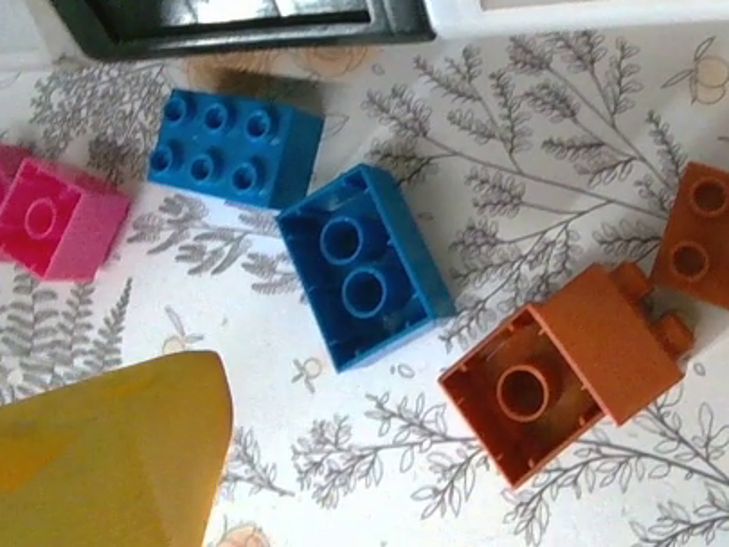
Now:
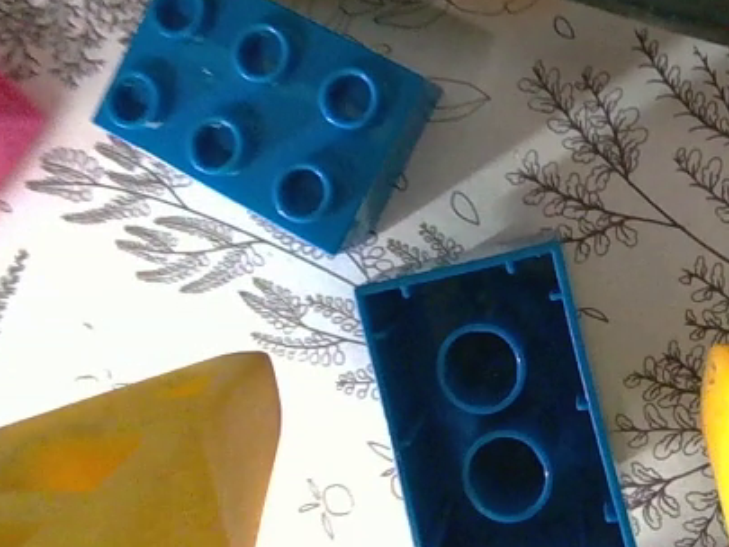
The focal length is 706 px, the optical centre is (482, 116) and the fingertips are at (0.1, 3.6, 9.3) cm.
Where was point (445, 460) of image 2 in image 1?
[337, 295]
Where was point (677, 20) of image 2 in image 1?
[381, 37]
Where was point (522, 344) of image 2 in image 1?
[359, 221]
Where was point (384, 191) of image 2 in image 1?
[296, 177]
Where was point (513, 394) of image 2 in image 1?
[359, 248]
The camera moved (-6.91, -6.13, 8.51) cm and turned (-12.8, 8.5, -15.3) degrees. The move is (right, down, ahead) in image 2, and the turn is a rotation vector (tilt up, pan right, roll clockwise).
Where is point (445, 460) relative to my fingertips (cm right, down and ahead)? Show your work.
Same point in image 1: (337, 295)
Lens distortion: small
Corrected for the turn = (337, 295) rotated by (12.8, -8.5, 15.3) degrees = (207, 80)
Shift in y = 80 - 460 = -380 px
Pixels from centre = 80 - 116 = -36 px
Depth = (focal length · move down - pixels from centre · move ahead) / shift = (706 · (-6.13) - (-36) · 8.51) / (-380) = (-4327.78 - (-306.36)) / (-380) = -4021.42 / (-380) = 10.6 cm
Right of the camera = (x - centre x) · depth / focal length = (445 - 482) · 10.6 / 706 = -0.6 cm
Down from the camera = (y - centre y) · depth / focal length = (460 - 116) · 10.6 / 706 = 5.2 cm
From the fingertips = (right, down, depth) - fingertips = (-0.6, 5.2, 10.6) - (0.1, 3.6, 9.3) = (-0.7, 1.6, 1.3) cm
Between the fingers? no
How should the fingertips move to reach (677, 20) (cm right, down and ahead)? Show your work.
Same point in image 1: (381, 37)
Lens distortion: small
Corrected for the turn = (381, 37) rotated by (12.8, -8.5, 15.3) degrees = (312, -175)
Shift in x = 312 - 677 = -365 px
Pixels from centre = 312 - 482 = -170 px
Depth = (focal length · move right - pixels from centre · move ahead) / shift = (706 · (-6.91) - (-170) · 8.51) / (-365) = (-4878.46 - (-1446.7)) / (-365) = -3431.76 / (-365) = 9.4 cm
Right of the camera = (x - centre x) · depth / focal length = (677 - 482) · 9.4 / 706 = 2.6 cm
Down from the camera = (y - centre y) · depth / focal length = (20 - 116) · 9.4 / 706 = -1.3 cm
From the fingertips = (right, down, depth) - fingertips = (2.6, -1.3, 9.4) - (0.1, 3.6, 9.3) = (2.5, -4.9, 0.1) cm
Between the fingers? no
